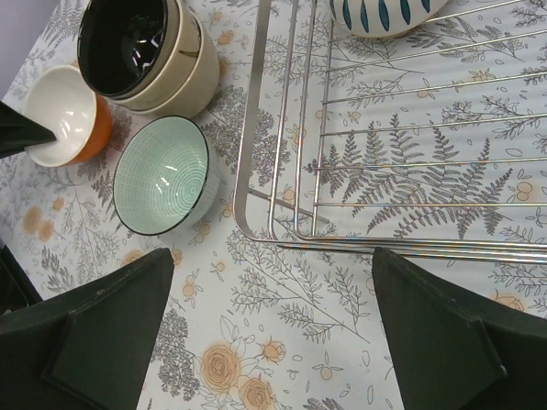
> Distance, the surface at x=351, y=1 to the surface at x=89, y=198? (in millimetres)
367 mm
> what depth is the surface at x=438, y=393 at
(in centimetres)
8.8 cm
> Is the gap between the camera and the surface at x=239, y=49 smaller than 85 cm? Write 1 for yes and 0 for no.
1
